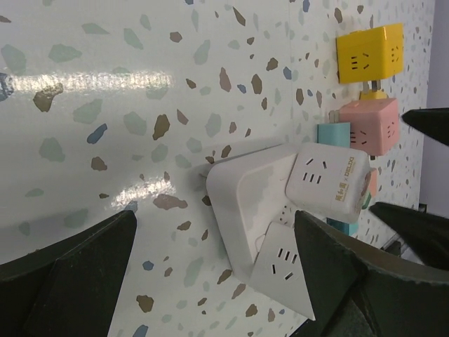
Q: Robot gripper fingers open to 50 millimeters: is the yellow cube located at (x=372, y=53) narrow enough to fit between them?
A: No.
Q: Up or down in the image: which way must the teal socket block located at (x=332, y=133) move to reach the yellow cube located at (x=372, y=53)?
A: Up.
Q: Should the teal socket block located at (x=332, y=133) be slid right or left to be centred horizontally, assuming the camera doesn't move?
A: Left.
